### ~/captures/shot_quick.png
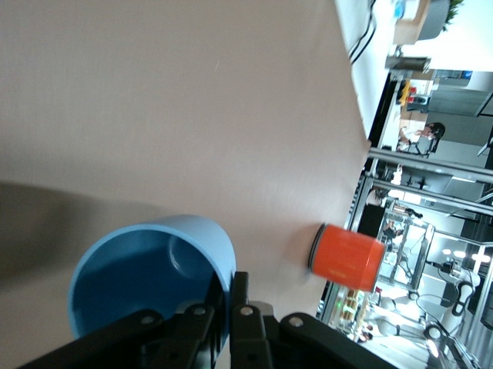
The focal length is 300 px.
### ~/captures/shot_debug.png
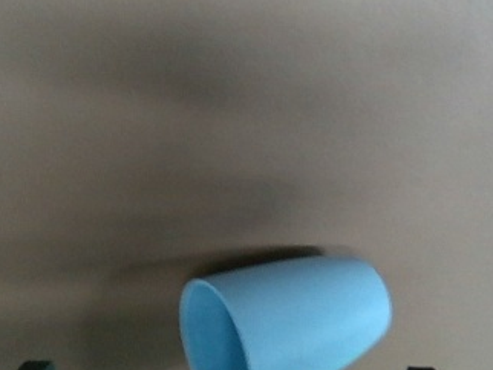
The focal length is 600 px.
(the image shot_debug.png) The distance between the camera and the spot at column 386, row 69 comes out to 0.339 meters.
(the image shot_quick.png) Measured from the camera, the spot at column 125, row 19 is 0.223 meters away.
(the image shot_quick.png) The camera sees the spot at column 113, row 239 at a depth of 0.151 meters.
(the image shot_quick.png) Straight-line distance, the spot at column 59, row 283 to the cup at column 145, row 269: 0.089 meters.
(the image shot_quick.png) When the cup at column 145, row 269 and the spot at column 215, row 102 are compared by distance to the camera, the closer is the cup at column 145, row 269.
